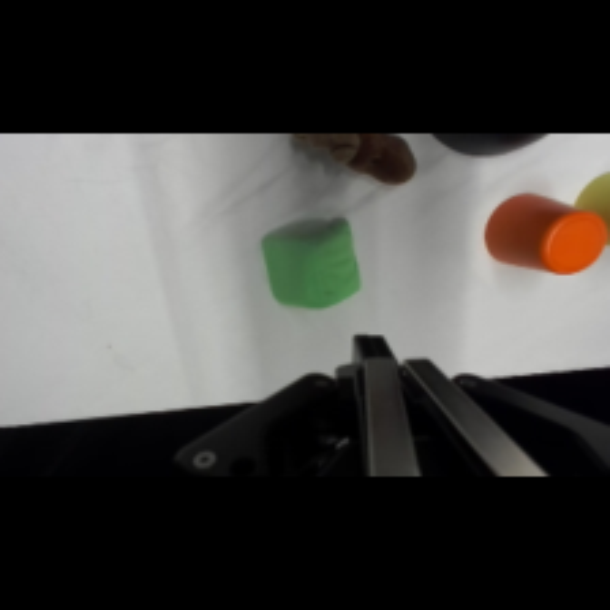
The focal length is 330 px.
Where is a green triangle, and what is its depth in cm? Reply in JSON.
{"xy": [311, 265], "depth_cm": 32.1}
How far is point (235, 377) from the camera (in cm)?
42.7
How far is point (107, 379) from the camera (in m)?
0.425
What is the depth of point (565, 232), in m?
0.290
